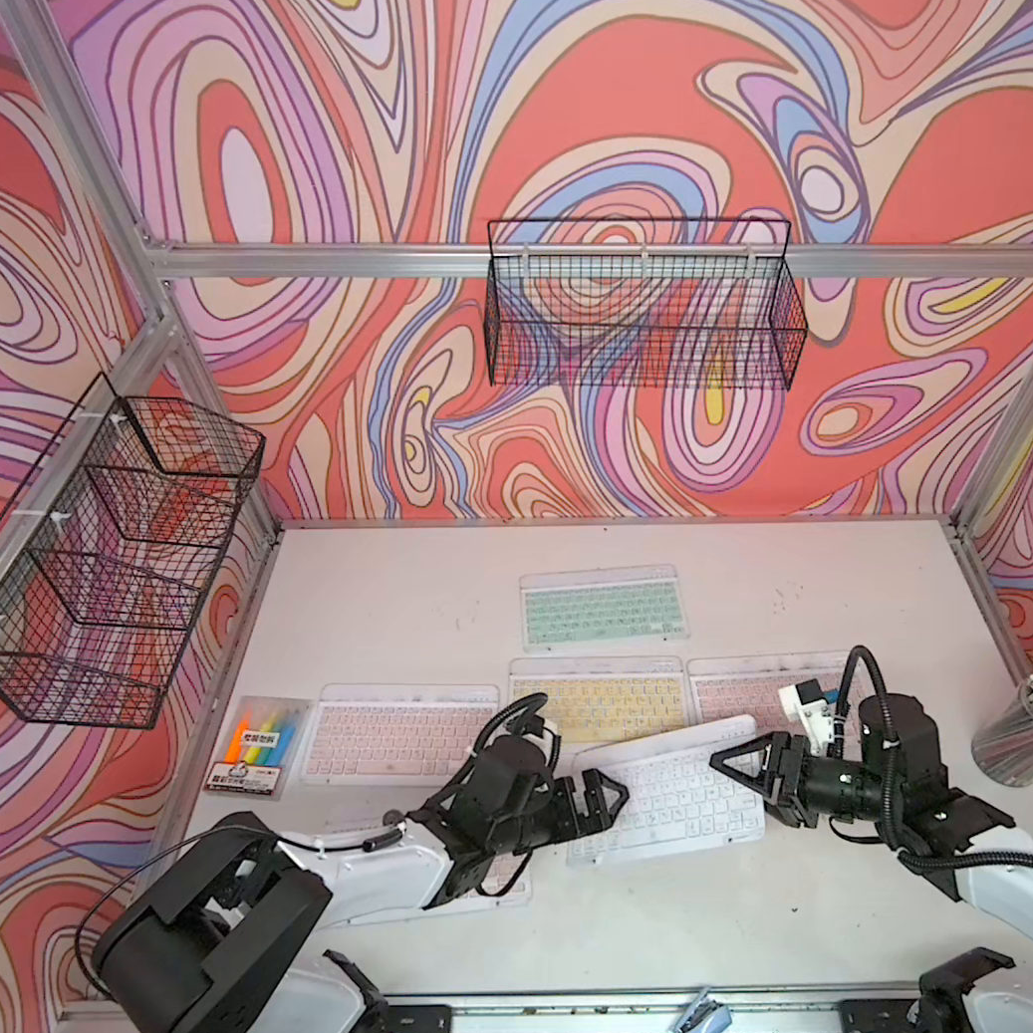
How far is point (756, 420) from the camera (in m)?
1.12
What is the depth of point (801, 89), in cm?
80.0
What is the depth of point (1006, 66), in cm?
77.4
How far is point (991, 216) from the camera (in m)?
0.90
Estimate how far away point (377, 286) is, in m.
0.96
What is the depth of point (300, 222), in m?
0.89
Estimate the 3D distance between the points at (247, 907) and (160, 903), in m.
0.05
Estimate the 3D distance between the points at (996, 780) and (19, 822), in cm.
110.6
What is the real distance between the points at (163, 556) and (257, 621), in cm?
19.1
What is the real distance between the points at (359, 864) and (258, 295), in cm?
76.9
